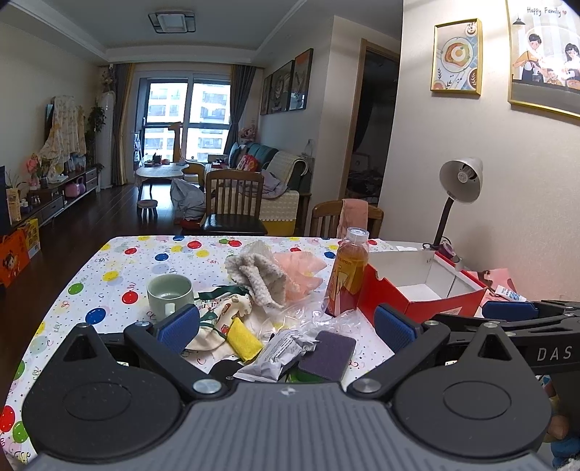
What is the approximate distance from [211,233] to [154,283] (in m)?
1.418

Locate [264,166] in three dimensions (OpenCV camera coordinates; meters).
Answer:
(-0.258, -0.868, 3.062)

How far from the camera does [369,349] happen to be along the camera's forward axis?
0.465 metres

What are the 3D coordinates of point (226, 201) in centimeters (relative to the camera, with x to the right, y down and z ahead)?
(-48.9, -31.8, 213.8)

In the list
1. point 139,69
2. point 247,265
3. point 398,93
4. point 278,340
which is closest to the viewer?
point 278,340

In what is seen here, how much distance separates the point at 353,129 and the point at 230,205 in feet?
4.305

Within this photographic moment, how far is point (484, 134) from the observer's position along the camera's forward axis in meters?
0.801

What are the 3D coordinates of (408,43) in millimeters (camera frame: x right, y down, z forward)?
(678, -1101, 1101)

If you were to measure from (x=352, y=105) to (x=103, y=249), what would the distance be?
2287 mm

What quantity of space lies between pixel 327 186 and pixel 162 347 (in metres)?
2.481

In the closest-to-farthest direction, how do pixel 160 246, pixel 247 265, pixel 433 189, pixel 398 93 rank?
pixel 247 265 → pixel 160 246 → pixel 433 189 → pixel 398 93

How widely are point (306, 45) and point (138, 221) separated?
2751 mm

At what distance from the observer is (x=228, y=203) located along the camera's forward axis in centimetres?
210.6

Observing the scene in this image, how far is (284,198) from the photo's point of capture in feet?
7.339

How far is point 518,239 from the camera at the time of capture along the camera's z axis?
69.6 centimetres

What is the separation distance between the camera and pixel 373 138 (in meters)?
4.453

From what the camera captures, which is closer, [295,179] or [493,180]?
[493,180]

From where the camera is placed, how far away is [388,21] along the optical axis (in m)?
1.675

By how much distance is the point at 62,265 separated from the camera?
1.718 metres

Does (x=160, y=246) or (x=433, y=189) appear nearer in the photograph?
(x=160, y=246)

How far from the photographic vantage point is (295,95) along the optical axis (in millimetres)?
2735

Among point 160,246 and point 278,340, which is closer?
point 278,340

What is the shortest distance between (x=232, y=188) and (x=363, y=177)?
2545mm
